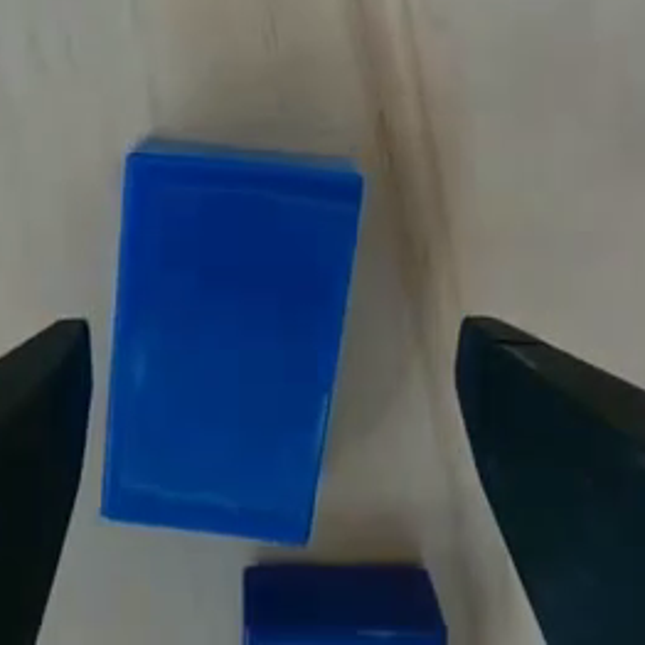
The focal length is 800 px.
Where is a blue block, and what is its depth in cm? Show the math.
Location: (232, 333)
Opposite edges: (114, 330), (339, 354)
Apparent size = √((339 − 114)² + (354 − 330)²) = 226 px
Real size ≈ 3.3 cm
Distance from the camera = focal length × real size / apparent size = 800 × 3.3 / 226 = 11.7 cm
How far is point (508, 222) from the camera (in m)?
0.13
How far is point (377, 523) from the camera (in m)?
0.14
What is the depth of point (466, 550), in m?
0.14
